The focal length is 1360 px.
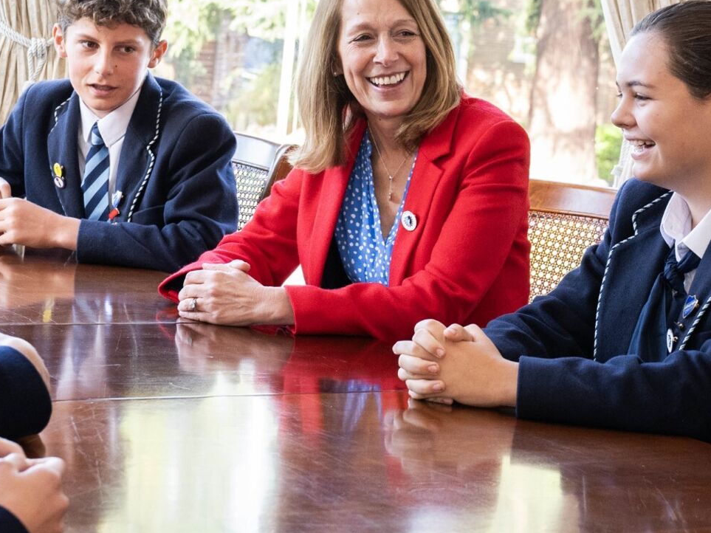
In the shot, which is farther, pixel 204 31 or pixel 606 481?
pixel 204 31

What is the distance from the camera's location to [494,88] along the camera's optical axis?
4.53m

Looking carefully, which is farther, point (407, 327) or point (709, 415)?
point (407, 327)

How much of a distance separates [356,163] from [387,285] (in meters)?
0.26

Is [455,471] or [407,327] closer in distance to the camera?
[455,471]

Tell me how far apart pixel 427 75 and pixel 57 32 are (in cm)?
96

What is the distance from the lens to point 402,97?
2.39 m

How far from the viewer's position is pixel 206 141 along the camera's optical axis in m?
2.80

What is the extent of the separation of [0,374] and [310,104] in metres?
1.19

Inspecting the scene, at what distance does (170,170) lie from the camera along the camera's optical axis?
2802 mm

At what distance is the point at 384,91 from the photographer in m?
2.39

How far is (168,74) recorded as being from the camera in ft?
14.5

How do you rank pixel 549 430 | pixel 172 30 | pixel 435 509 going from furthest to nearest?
pixel 172 30 > pixel 549 430 > pixel 435 509

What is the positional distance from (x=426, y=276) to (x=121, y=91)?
921 millimetres

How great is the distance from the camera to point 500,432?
63.0 inches

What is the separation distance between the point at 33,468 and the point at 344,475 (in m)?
0.34

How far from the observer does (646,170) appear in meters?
1.95

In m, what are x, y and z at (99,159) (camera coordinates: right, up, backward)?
(-0.54, 0.23, -2.88)

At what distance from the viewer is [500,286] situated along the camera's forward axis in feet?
7.85

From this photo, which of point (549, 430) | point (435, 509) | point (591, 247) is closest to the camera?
point (435, 509)

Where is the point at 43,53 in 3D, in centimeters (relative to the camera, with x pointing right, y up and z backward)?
(-88, 60, -384)

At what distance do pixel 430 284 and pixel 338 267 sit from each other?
0.34m

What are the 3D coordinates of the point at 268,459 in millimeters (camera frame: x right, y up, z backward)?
(-90, -200, -1412)
